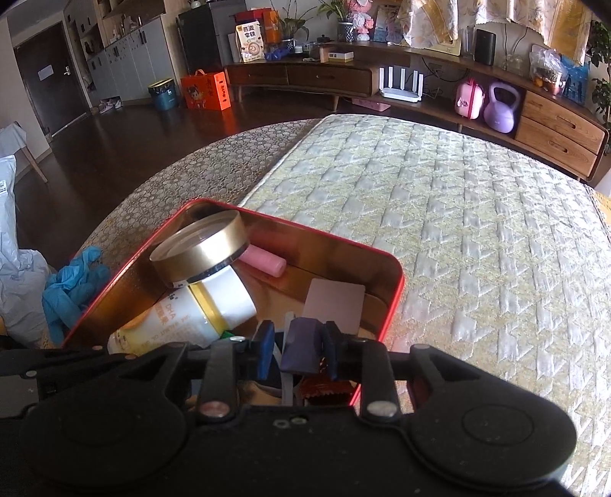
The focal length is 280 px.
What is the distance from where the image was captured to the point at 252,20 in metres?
1.501

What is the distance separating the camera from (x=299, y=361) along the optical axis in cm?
12.5

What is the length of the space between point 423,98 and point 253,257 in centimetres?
164.4

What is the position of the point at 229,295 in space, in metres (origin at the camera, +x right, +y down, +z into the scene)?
(-0.046, 0.022, 0.179)

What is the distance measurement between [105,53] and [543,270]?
14.318ft

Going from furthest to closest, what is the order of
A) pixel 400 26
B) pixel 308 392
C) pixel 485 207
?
pixel 400 26 > pixel 485 207 > pixel 308 392

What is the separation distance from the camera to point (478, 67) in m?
0.970

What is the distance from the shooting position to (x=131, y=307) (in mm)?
202

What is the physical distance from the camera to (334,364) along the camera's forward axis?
3.70 inches

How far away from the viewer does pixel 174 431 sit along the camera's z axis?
4.6 centimetres

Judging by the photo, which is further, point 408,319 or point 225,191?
point 225,191

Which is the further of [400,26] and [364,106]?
[364,106]

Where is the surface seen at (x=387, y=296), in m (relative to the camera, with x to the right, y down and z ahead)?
(0.061, 0.025, 0.191)

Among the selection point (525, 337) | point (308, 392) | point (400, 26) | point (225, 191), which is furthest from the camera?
point (400, 26)

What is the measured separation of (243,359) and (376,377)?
48 mm

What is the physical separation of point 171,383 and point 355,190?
288 mm

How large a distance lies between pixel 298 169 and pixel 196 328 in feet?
0.815

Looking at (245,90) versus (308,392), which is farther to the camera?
(245,90)

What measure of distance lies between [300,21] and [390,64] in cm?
77.3

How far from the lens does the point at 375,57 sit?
1300mm

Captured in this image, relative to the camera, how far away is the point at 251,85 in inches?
69.64

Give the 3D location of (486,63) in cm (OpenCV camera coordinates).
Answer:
(101.6, -107.5, 101.0)

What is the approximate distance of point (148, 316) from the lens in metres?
0.166
